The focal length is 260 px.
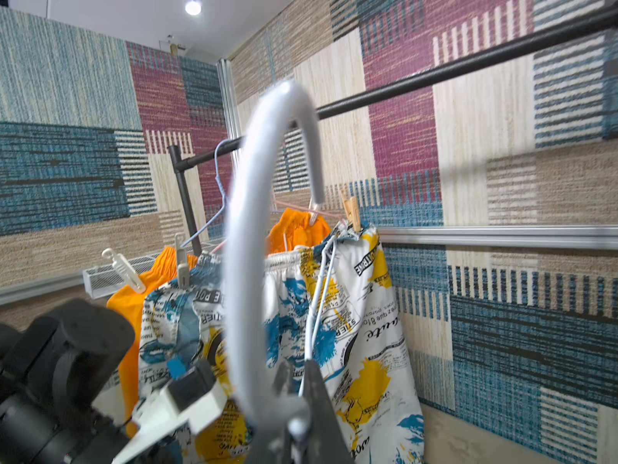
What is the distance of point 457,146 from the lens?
1.638ft

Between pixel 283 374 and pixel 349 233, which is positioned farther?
pixel 349 233

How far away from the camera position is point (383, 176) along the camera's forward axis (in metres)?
0.605

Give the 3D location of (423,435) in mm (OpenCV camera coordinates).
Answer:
(219, 365, 515)

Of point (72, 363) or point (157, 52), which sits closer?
point (72, 363)

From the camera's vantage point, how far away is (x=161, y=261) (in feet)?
1.211

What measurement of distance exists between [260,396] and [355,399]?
541mm

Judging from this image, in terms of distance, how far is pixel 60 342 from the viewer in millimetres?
207

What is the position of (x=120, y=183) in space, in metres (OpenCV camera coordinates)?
(-0.493, -0.117, 0.656)

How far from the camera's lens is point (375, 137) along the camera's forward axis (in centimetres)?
59.4

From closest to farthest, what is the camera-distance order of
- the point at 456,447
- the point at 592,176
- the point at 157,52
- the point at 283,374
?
1. the point at 283,374
2. the point at 592,176
3. the point at 456,447
4. the point at 157,52

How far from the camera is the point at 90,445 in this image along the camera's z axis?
8.42 inches

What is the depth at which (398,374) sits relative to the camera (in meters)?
0.538

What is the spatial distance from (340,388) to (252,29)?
0.891 meters

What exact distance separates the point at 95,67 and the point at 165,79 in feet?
0.553

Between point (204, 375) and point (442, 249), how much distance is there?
505 millimetres

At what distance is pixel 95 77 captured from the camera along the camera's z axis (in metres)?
0.612

